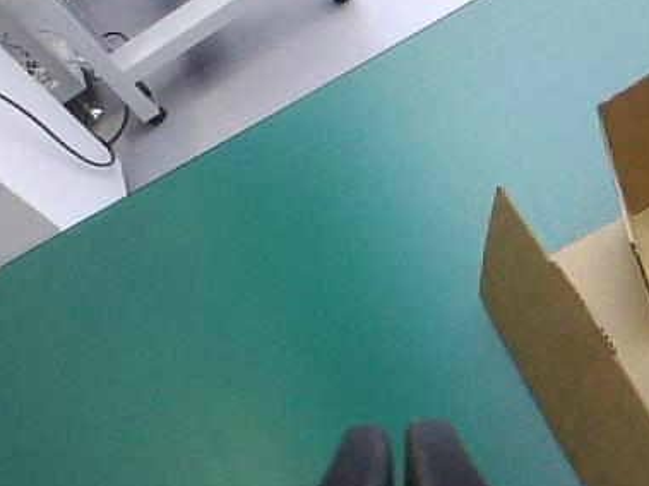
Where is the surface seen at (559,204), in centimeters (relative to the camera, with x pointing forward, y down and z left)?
(50.7, -2.4, -14.3)

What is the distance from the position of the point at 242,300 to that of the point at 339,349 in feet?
0.308

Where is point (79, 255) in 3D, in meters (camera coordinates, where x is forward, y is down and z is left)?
(0.695, 0.011, 0.194)

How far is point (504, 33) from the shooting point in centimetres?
61.6

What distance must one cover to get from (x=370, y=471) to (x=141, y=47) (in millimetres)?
2258

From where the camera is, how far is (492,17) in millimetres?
630

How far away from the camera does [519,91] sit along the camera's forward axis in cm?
57.4

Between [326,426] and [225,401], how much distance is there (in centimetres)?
7.8

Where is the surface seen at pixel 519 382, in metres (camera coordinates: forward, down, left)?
(0.454, 0.076, -0.106)

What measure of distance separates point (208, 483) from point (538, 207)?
261 mm

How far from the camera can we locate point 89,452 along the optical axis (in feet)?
1.862

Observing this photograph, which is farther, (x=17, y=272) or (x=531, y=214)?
(x=17, y=272)

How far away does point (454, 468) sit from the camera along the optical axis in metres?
0.100

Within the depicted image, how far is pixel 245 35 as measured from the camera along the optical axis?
231.2 cm

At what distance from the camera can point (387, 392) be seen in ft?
1.606

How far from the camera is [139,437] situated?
556 millimetres

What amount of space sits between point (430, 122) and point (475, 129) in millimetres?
37

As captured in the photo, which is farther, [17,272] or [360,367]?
[17,272]

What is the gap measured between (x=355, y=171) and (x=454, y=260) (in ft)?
0.393

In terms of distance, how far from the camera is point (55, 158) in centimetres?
197.7
